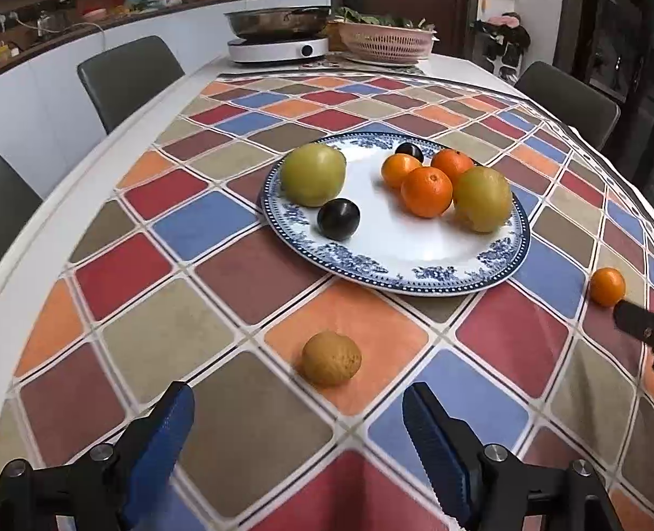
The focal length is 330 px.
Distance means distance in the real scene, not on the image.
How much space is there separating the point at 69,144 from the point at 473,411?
121.1 centimetres

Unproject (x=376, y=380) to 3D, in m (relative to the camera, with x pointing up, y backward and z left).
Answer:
(-0.058, -0.160, -0.026)

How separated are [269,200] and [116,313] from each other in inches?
5.40

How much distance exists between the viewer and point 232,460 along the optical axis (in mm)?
128

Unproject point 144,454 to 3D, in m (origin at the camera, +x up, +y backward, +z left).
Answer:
(-0.048, -0.066, 0.047)

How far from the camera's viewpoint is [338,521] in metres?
0.111

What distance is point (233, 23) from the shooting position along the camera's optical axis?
2.023ft

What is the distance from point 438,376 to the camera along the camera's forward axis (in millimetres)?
162

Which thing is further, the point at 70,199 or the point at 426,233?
the point at 70,199

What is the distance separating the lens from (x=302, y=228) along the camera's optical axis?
0.224m

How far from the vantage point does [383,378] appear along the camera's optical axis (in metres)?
0.161

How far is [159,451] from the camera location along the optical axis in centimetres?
7.4

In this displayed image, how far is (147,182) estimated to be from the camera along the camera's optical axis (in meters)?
0.296

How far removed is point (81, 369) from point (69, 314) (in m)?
0.052

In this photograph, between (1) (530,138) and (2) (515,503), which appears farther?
(1) (530,138)

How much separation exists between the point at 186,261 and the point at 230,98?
392 millimetres

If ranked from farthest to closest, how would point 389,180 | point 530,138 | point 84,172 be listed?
point 530,138 → point 84,172 → point 389,180

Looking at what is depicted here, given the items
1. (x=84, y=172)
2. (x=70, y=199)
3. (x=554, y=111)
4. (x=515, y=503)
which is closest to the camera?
(x=515, y=503)

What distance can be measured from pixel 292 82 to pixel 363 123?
244 mm

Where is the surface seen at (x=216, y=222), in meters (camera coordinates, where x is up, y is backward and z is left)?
(0.035, -0.247, 0.085)

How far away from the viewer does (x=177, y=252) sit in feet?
0.731

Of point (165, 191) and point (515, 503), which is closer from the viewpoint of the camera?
point (515, 503)

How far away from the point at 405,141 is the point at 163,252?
0.850 ft
